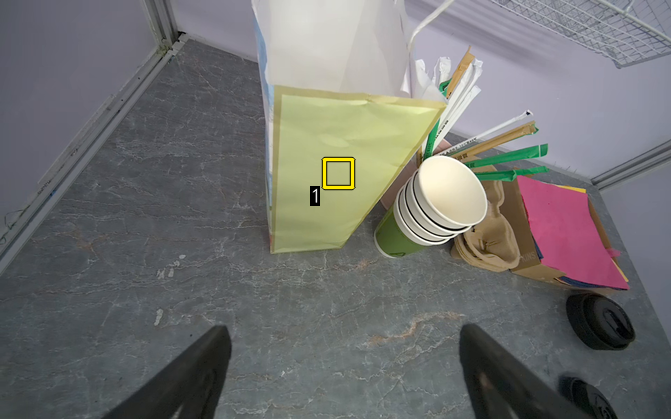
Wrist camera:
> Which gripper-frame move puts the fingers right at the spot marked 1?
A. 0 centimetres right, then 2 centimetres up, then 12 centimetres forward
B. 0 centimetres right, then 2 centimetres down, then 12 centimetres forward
A
